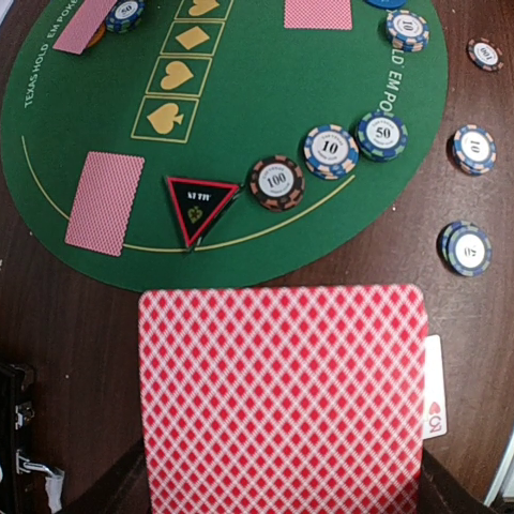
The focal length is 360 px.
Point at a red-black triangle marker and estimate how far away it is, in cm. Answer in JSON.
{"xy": [198, 200], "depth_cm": 27.2}
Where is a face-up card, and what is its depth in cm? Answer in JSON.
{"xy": [434, 382], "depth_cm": 26.3}
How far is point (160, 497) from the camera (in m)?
0.071
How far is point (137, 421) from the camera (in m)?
0.283
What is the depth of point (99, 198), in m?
0.291
